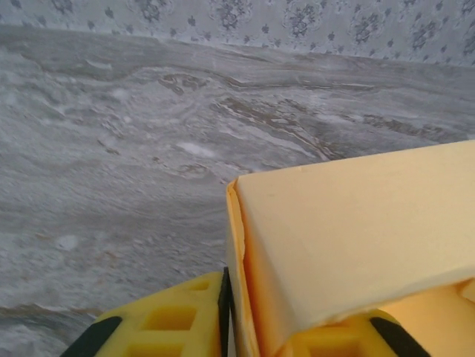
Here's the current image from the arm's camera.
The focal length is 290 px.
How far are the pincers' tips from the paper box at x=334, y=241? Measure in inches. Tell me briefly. 1.5 in, roughly.
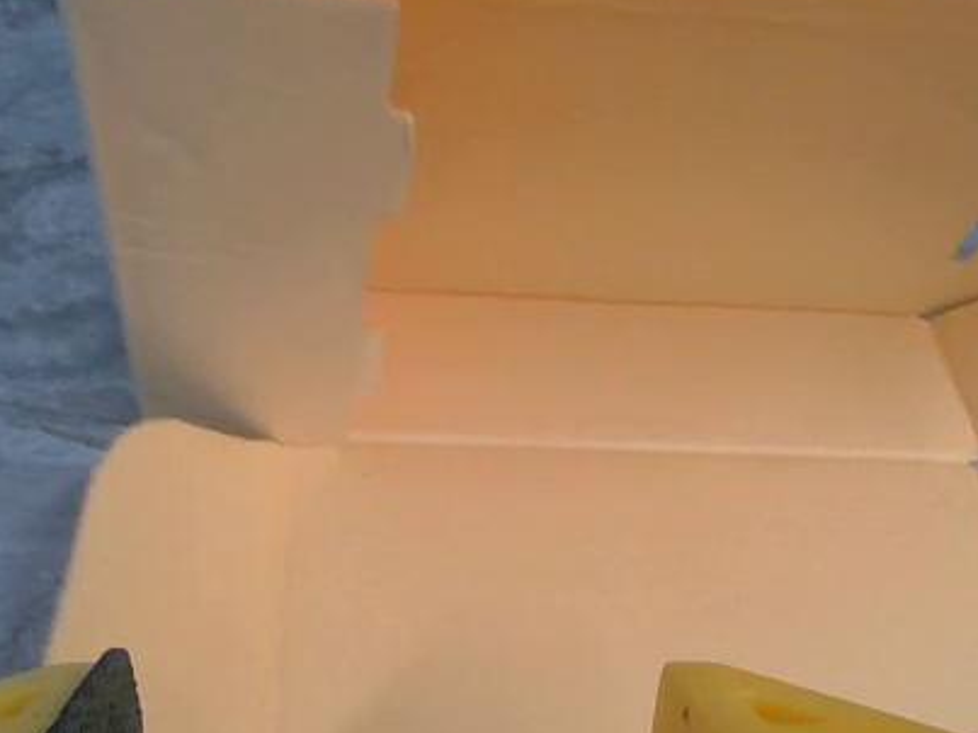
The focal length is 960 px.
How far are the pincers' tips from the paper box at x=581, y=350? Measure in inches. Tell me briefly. 4.7 in, roughly.
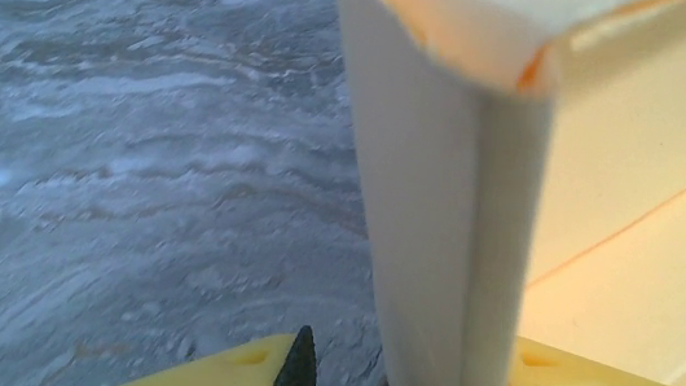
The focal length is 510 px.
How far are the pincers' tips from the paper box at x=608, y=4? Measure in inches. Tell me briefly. 2.8 in, roughly.
